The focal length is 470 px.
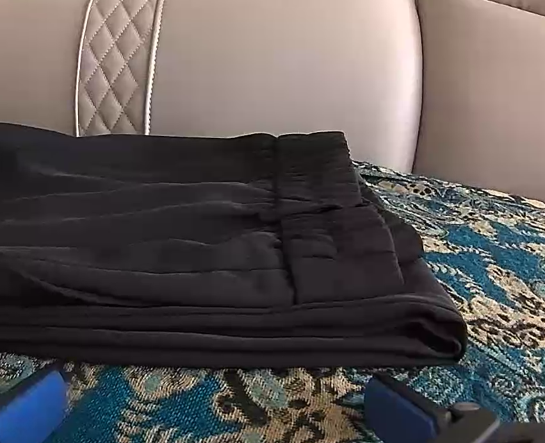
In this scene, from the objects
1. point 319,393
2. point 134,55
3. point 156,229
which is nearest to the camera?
point 319,393

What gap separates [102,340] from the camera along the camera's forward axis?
156mm

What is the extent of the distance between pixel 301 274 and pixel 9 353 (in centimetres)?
11.6

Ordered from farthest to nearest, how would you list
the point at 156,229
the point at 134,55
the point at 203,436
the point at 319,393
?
1. the point at 134,55
2. the point at 156,229
3. the point at 319,393
4. the point at 203,436

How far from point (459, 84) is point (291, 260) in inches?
16.15

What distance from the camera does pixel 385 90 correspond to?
1.619 ft

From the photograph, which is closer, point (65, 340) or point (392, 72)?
point (65, 340)

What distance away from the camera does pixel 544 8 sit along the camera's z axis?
50.1 centimetres

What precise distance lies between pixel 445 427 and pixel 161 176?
9.30 inches

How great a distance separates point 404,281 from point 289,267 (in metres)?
0.048

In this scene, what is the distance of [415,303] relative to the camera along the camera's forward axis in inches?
6.63

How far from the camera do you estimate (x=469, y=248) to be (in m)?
0.285

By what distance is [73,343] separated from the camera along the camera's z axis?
6.13 inches

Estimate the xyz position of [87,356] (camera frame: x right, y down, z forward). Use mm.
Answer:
(-65, 48, 156)

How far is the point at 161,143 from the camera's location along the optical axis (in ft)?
1.096

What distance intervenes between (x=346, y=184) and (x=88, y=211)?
0.134m

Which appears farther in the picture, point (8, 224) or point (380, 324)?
point (8, 224)

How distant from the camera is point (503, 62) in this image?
19.23 inches

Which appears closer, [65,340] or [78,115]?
[65,340]

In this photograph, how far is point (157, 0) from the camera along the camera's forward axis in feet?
1.555

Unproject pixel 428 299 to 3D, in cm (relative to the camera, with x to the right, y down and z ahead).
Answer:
(5.9, 2.8, 17.2)

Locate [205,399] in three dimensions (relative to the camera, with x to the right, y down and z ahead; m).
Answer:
(-0.021, 0.058, 0.149)

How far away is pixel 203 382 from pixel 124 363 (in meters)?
0.029
